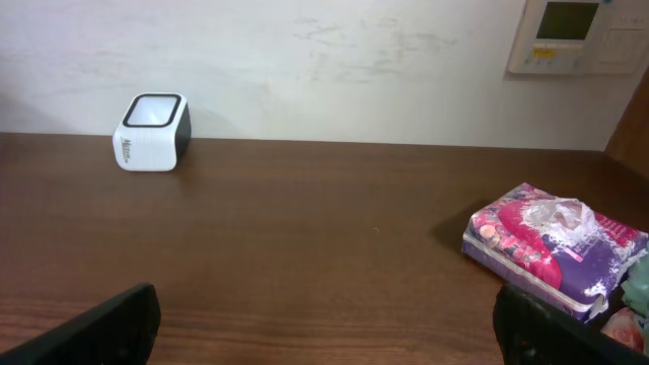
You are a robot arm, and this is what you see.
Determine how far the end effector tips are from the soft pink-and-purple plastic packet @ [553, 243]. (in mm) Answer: roughly 288 mm
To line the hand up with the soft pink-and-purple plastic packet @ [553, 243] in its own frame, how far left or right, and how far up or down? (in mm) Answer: 207 mm to the right, then 101 mm down
